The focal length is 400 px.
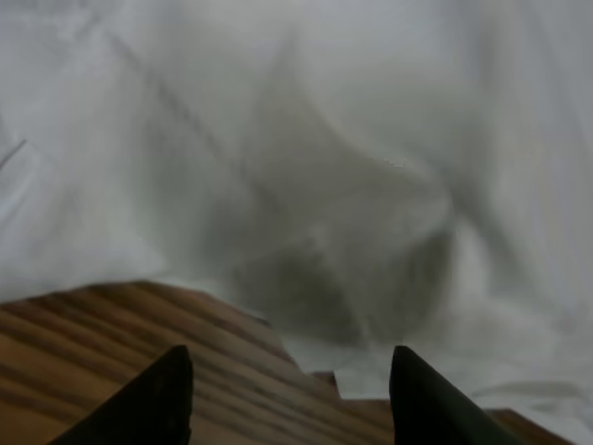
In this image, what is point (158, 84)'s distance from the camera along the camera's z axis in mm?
83

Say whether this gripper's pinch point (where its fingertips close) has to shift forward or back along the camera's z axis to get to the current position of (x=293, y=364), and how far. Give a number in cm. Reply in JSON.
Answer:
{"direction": "forward", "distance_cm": 3.4}

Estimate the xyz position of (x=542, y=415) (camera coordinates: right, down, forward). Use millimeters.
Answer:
(88, 69, 142)

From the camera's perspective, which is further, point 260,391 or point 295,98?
point 260,391

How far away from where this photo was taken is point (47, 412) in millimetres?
117

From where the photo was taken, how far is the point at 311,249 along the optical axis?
110 mm

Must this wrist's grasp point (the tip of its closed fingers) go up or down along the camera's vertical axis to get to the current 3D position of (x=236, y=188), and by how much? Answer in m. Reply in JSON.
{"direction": "up", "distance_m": 0.042}

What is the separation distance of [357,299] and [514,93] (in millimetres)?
67

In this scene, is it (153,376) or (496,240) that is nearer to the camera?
(153,376)

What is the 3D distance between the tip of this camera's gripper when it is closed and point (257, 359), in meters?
0.03

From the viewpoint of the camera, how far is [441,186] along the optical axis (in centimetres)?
10.1

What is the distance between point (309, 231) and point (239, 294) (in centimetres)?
2.7

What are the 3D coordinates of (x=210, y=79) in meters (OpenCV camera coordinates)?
(-0.018, -0.030, 0.084)

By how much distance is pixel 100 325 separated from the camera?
0.11 m

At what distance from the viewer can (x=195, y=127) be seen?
0.09 m

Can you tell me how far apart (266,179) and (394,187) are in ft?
0.11

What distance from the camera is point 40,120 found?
8.1 cm

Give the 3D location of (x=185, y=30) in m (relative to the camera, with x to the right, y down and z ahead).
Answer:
(-0.022, -0.038, 0.079)

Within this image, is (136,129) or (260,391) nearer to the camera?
(136,129)

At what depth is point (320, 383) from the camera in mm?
137

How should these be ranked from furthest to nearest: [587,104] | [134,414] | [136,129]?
[587,104] → [136,129] → [134,414]

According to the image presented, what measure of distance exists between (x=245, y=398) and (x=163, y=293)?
0.165ft

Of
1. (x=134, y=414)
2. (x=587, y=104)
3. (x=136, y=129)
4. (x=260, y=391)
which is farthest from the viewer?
(x=260, y=391)

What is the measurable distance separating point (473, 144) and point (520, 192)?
0.02 meters

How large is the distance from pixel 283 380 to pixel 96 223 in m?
0.08

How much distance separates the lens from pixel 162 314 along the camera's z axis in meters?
0.11

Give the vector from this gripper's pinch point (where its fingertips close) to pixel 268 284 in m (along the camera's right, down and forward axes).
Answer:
(-0.007, -0.017, 0.017)
